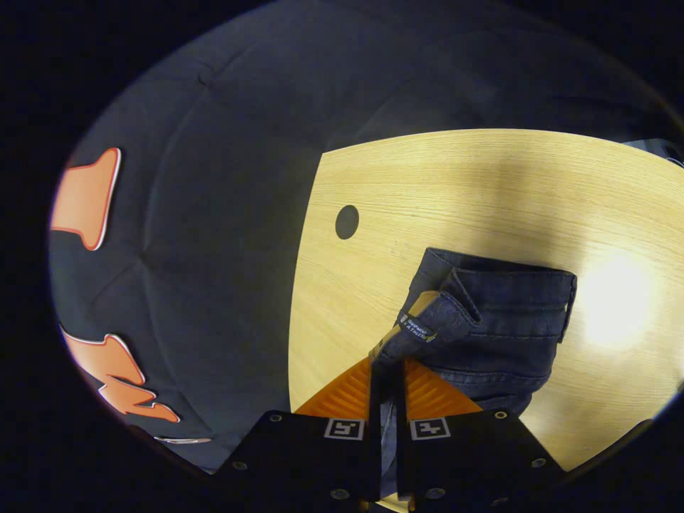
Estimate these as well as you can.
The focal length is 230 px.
Input: How far back from the lens is the pale wood-grain table near column 495, row 192, in centimeters?
Output: About 16.1 centimetres from the camera.
Input: The waist near column 495, row 313 is how far from the camera, in centimeters?
Output: I'd say 13.1 centimetres.
Input: Give me the range from the camera to the spot at pixel column 422, row 146. In centimeters, please.
Output: Estimated at 23.3 centimetres.
Input: Say the depth of the spot at pixel column 243, row 390. In centimeters, please.
Output: It's about 46.9 centimetres away.
Input: Based on this photo, what's the distance between the pale wood-grain table near column 495, row 192 and the spot at pixel column 422, row 146, in centimeters?
Output: The distance is about 11.9 centimetres.
Input: please estimate depth for the spot at pixel column 333, row 238
In centimeters, please.
Output: 36.8 centimetres, roughly.
Input: What's the length of the vector from the waist near column 495, row 313 to the spot at pixel column 333, row 238, in centimeters?
Output: That's roughly 27.8 centimetres.
Input: checking depth order, the spot at pixel column 425, row 375 or the spot at pixel column 531, row 158 nearer the camera?
Output: That would be the spot at pixel column 425, row 375.
